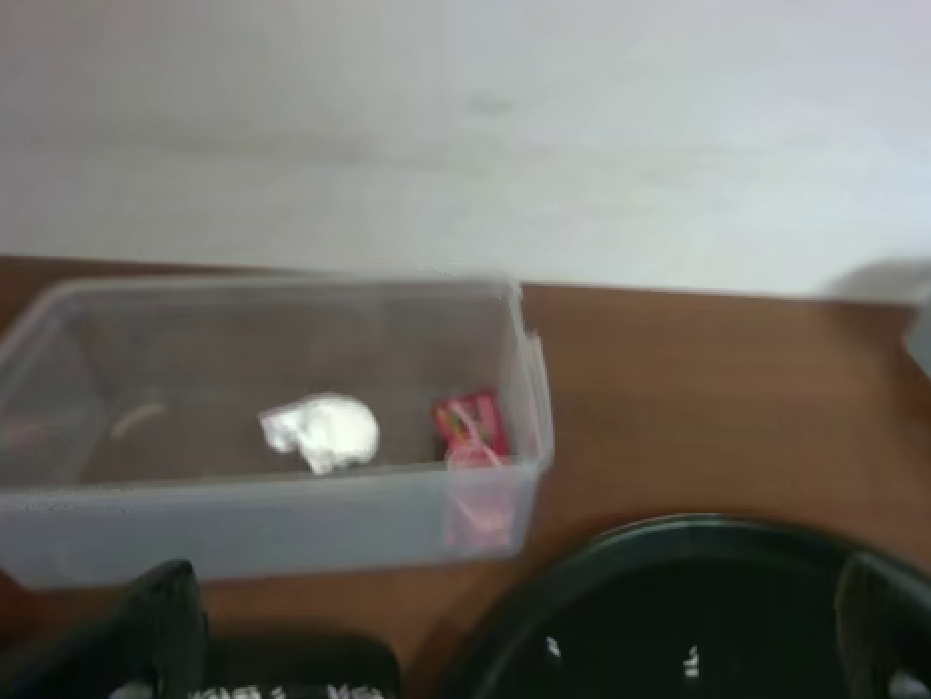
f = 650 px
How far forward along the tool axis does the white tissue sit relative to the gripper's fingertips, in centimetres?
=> 29.3 centimetres
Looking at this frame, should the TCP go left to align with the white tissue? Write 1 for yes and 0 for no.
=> 1
